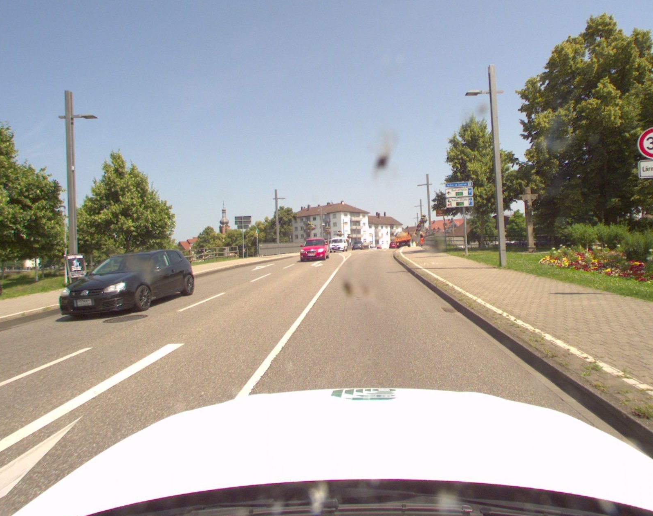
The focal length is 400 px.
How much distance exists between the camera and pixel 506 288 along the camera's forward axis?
31.4ft

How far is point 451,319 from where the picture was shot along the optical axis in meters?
7.30

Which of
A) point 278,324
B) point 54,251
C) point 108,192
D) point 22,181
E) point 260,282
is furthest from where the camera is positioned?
point 108,192

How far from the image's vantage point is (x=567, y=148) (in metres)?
23.6

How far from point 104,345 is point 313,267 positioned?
1453 centimetres

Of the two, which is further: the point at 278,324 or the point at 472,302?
the point at 472,302

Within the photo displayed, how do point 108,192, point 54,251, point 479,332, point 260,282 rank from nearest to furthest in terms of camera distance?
1. point 479,332
2. point 260,282
3. point 54,251
4. point 108,192

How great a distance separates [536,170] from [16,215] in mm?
28281

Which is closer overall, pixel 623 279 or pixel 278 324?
pixel 278 324

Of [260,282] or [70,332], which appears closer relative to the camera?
[70,332]

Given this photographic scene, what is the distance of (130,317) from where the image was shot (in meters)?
9.42

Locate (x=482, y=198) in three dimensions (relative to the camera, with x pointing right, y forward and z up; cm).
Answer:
(1018, 2476, 377)

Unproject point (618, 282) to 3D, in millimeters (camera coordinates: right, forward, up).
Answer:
(7079, 9073, -590)

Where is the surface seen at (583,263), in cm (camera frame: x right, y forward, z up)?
(907, 1326, -20)

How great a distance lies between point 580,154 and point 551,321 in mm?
22842

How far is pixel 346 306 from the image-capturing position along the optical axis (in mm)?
9155

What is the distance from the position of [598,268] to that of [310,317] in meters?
9.53

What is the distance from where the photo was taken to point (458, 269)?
1493cm

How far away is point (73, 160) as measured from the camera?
1619 cm

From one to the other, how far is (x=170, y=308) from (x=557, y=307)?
861cm

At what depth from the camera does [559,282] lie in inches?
380

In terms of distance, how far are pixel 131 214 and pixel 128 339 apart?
17.4 m

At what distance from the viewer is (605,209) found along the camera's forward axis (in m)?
24.2
